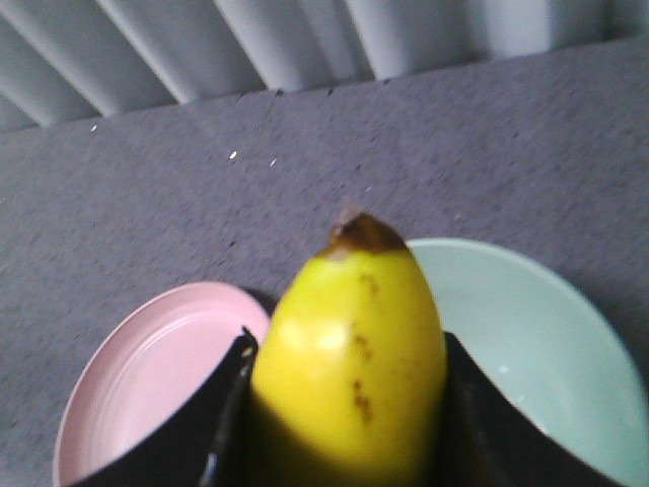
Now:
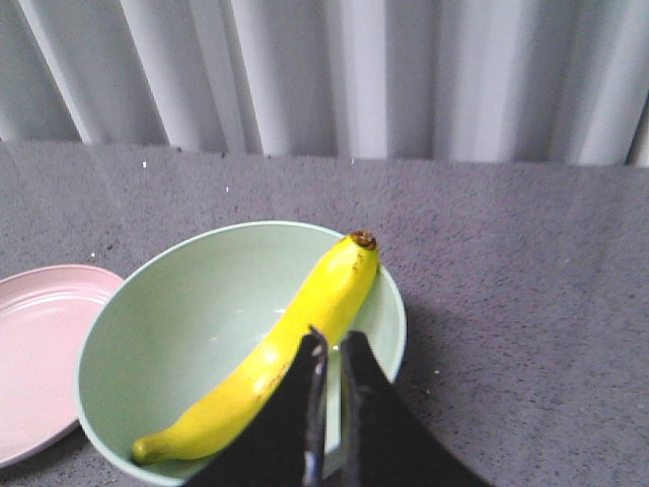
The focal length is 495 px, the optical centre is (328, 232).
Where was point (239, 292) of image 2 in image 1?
hidden
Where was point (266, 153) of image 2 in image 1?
[381, 77]
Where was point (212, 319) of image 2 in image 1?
hidden
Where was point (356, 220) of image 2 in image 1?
[519, 164]
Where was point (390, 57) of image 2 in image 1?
out of view
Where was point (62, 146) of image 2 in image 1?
[160, 113]
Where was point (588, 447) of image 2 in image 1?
out of view
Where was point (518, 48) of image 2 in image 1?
out of view
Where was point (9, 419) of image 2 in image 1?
hidden
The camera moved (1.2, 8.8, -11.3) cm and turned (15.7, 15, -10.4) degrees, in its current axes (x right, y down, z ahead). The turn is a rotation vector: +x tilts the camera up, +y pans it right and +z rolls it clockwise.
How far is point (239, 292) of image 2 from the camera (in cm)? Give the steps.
Same point in image 1: hidden, so can't triangulate
Depth: about 39.3 cm
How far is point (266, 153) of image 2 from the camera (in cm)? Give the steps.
Same point in image 1: (381, 77)
Lens distortion: small
With the camera's turn undone = (381, 77) rotated by (-15.7, -15, 10.4) degrees = (265, 217)
Shift in y = 217 - 153 = 64 px
Pixels from centre = 217 - 232 = -15 px
Depth = (focal length * move down - pixels from centre * move ahead) / shift = (495 * 8.8 - (-15) * (-11.3)) / 64 = (4356 - 169.5) / 64 = 4186.5 / 64 = 65.4 cm
